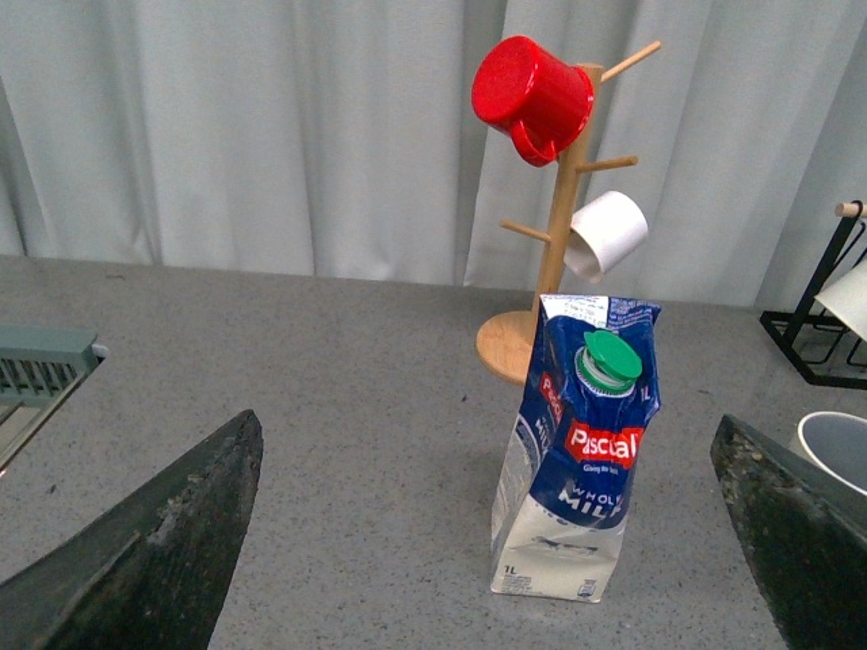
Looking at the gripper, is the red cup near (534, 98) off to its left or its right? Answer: Right, judging by the image.
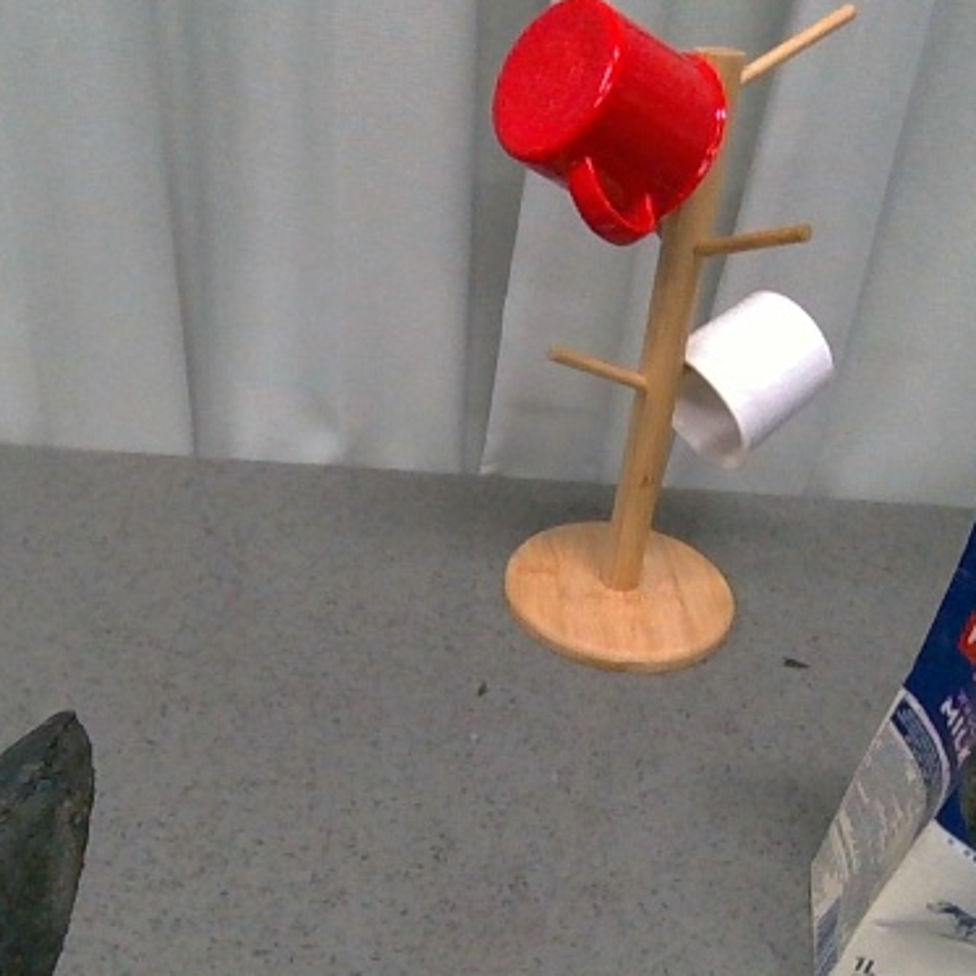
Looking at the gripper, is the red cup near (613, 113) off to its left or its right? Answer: Right, judging by the image.
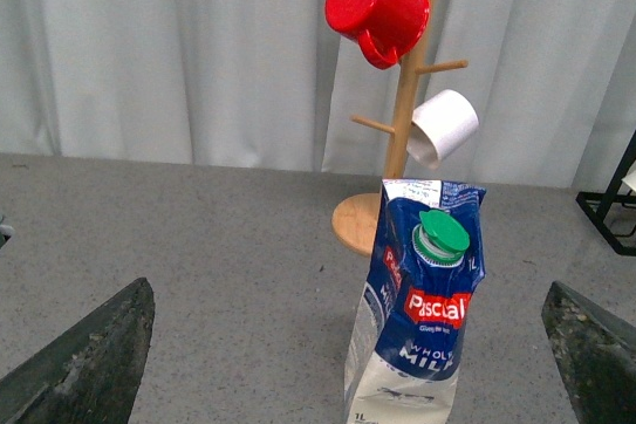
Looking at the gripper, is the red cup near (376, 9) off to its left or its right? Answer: Right, judging by the image.
